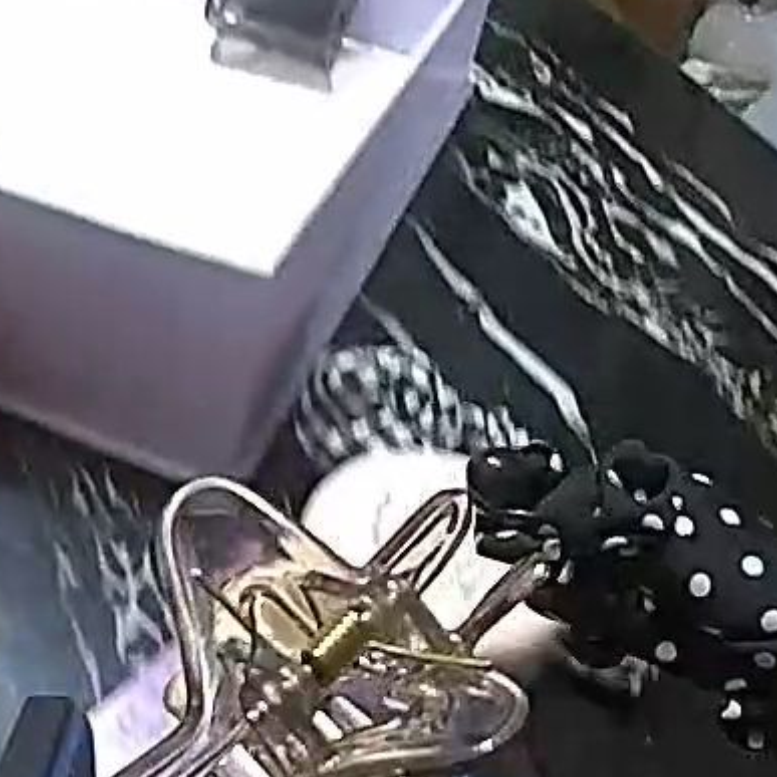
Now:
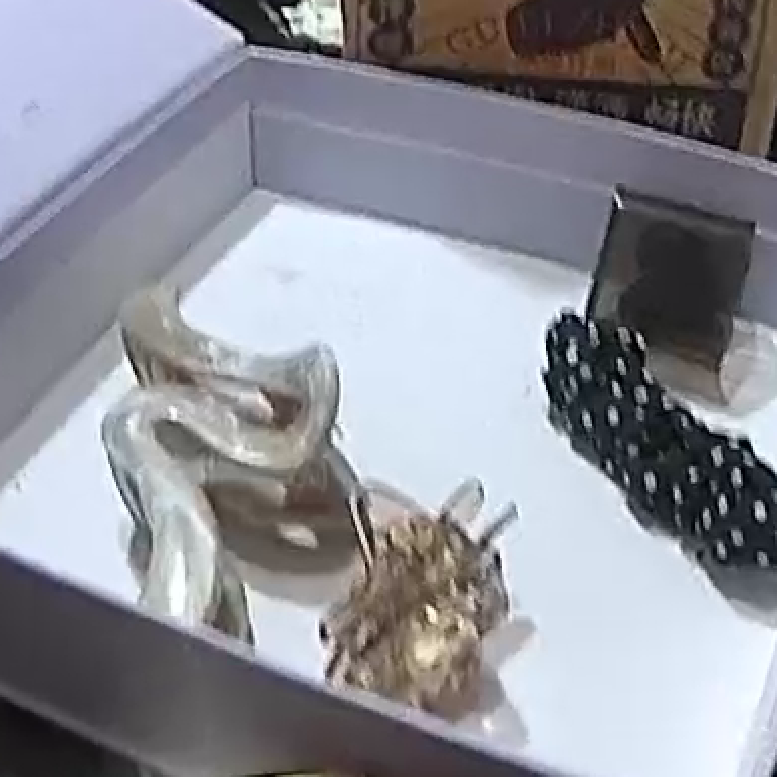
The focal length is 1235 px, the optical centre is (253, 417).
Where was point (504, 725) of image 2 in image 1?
hidden
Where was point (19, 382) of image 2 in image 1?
out of view
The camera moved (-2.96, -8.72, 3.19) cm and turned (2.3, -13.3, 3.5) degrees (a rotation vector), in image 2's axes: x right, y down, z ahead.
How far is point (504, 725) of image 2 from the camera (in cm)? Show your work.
Same point in image 1: hidden, so can't triangulate
Depth ≈ 26.6 cm
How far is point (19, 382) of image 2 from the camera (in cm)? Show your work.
Same point in image 1: out of view, so can't triangulate
Depth ≈ 34.1 cm
